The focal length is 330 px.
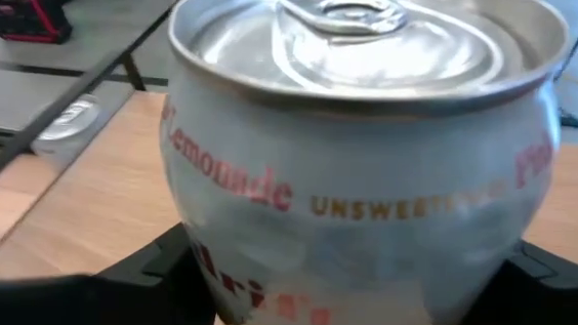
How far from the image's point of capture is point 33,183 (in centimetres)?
36.7

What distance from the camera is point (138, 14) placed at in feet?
7.406

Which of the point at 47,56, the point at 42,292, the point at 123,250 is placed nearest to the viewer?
the point at 42,292

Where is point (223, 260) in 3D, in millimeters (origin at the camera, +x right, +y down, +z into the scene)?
(-12, 18, 62)

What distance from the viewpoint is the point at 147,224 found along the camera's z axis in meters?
0.162

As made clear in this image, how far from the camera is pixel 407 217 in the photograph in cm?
5.2

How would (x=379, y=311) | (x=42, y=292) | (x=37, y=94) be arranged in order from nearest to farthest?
(x=42, y=292) < (x=379, y=311) < (x=37, y=94)

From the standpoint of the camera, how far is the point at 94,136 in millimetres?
203

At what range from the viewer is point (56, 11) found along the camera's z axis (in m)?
2.185

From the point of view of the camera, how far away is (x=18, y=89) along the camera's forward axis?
1.832 m

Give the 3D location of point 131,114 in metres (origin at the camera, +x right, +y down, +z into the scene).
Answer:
(-0.100, -0.031, 0.214)

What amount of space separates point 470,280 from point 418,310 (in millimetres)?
11

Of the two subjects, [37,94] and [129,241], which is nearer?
[129,241]

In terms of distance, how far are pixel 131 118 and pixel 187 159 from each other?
0.172m

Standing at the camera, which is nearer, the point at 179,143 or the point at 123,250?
the point at 179,143

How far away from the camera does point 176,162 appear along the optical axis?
0.063m

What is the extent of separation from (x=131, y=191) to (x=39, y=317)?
14.9 centimetres

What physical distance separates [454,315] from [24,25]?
9.531 feet

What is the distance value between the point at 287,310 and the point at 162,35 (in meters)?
2.292

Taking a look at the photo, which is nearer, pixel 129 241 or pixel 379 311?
pixel 379 311

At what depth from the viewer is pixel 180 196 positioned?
0.212 ft

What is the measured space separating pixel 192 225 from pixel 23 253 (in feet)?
0.459

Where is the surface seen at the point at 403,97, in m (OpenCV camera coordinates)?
(0.017, -0.009, 0.048)
